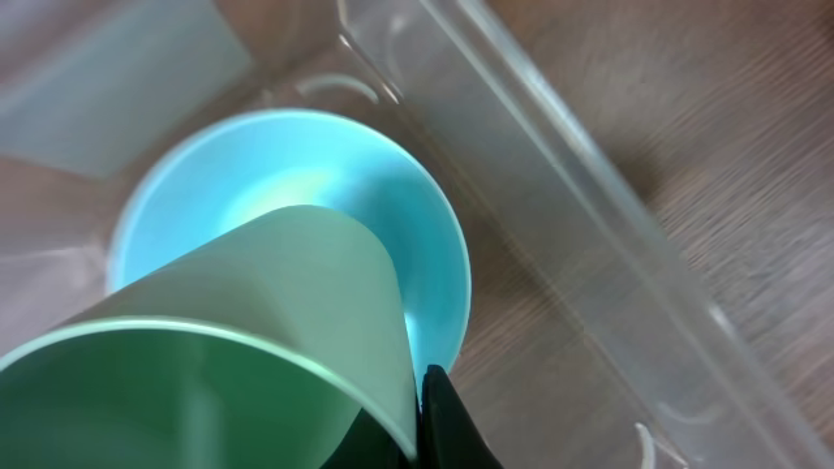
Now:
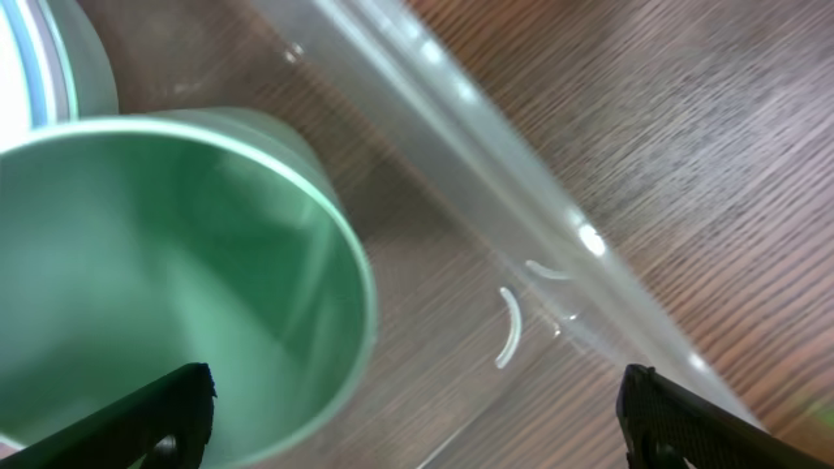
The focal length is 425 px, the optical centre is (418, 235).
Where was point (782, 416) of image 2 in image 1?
out of view
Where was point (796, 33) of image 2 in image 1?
out of view
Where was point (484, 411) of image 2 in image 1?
out of view
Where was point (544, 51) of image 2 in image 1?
[683, 221]
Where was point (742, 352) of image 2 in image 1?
out of view
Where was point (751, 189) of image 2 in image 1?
out of view
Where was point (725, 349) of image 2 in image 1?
out of view
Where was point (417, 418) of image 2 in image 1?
out of view
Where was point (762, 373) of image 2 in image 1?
out of view
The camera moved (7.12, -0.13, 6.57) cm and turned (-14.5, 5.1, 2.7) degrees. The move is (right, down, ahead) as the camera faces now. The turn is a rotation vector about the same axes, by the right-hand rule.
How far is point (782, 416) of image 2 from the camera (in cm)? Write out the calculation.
Same point in image 1: out of view, so can't triangulate
Estimated depth ≈ 23.4 cm
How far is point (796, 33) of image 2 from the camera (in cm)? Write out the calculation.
Same point in image 1: out of view, so can't triangulate
Estimated depth ≈ 17.2 cm
